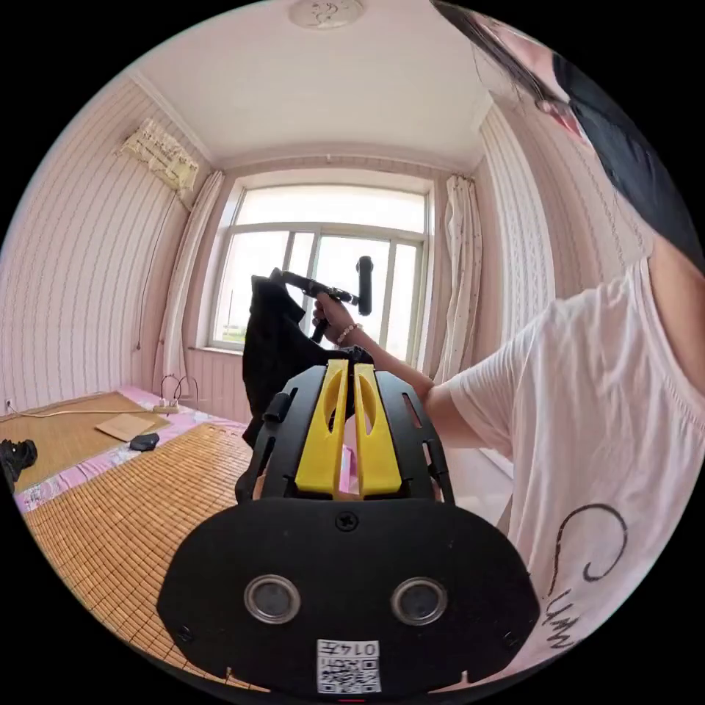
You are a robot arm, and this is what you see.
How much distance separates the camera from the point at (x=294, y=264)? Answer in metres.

1.945 metres

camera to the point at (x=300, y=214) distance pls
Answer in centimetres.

191.3 centimetres

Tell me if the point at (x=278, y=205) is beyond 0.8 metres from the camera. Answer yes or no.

Yes

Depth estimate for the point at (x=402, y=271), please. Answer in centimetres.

192.3 centimetres

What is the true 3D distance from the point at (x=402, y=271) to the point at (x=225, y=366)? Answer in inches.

78.0 inches

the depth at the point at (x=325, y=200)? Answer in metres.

1.889 metres

